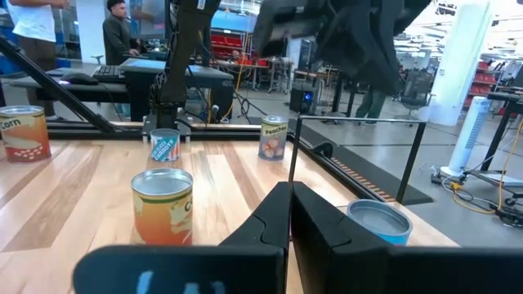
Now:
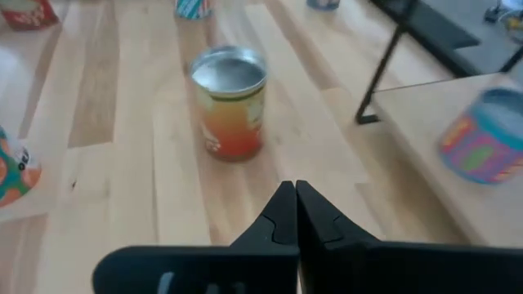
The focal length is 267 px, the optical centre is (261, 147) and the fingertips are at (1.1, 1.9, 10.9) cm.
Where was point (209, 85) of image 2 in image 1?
[141, 190]
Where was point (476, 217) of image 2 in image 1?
out of view
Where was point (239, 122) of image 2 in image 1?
[163, 224]
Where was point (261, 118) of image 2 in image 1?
[188, 227]
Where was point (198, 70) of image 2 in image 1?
[136, 180]
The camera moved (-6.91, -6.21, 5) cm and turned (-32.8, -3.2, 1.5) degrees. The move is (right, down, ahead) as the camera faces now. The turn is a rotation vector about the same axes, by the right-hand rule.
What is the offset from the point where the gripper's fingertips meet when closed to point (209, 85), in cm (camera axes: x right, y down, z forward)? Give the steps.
Match in image 1: (141, 190)
Lens distortion: small
Without the rotation = (141, 190) rotated by (32.8, 3.2, -1.5) degrees = (150, 34)
Shift in x = 150 - 209 = -59 px
Pixels from centre = 150 - 261 = -111 px
Depth = (focal length * move right - pixels from centre * move ahead) / shift = (267 * (-6.91) - (-111) * 5) / (-59) = (-1844.97 - (-555)) / (-59) = -1289.97 / (-59) = 21.9 cm
Right of the camera = (x - centre x) * depth / focal length = (209 - 261) * 21.9 / 267 = -4.3 cm
Down from the camera = (y - centre y) * depth / focal length = (85 - 147) * 21.9 / 267 = -5.1 cm
From the fingertips = (right, down, depth) - fingertips = (-4.3, -5.1, 21.9) - (1.1, 1.9, 10.9) = (-5.4, -7.0, 11.0) cm
Would closing now pinch that exact spot? no
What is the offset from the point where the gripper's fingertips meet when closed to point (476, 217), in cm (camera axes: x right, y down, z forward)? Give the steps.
Match in image 1: out of view, so can't triangulate
Depth by eye ≈ 20.2 cm
Right of the camera ≈ 16.6 cm
Down from the camera ≈ 5.4 cm
From the fingertips = (right, down, depth) - fingertips = (16.6, 5.4, 20.2) - (1.1, 1.9, 10.9) = (15.5, 3.5, 9.3) cm
Would closing now pinch that exact spot? no
